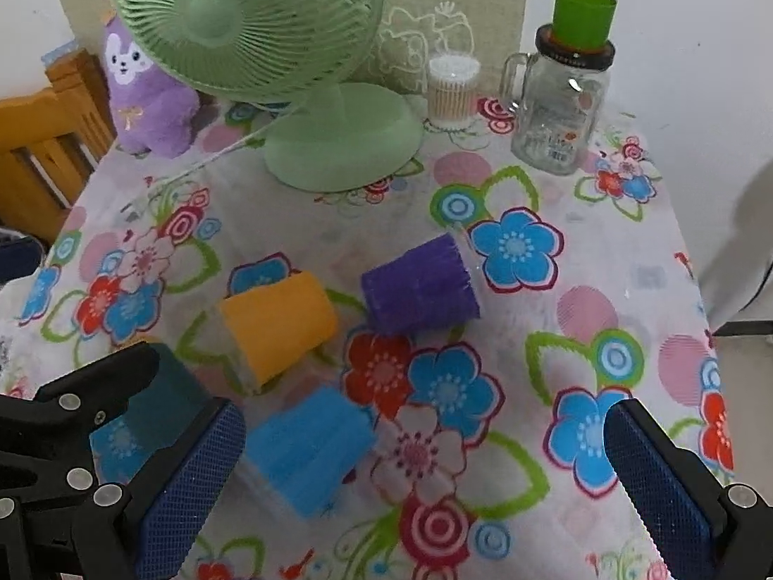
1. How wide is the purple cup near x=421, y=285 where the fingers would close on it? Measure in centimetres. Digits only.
7.4
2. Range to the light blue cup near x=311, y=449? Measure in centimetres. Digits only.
23.2
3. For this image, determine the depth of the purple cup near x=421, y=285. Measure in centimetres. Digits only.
28.9
